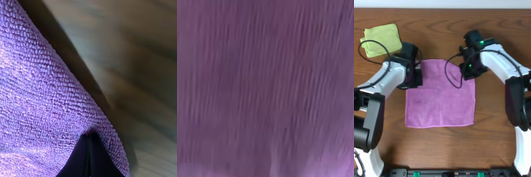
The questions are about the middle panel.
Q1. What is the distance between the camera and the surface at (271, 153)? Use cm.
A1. 10 centimetres

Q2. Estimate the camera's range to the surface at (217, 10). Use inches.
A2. 3 inches

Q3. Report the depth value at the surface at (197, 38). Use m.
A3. 0.09 metres

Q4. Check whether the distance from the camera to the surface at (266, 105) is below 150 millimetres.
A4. yes

